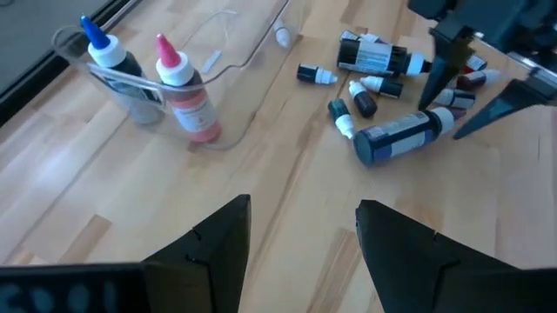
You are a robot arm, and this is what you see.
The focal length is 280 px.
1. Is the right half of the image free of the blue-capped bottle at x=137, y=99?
Yes.
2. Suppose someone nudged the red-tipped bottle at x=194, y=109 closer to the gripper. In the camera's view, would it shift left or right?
Right.
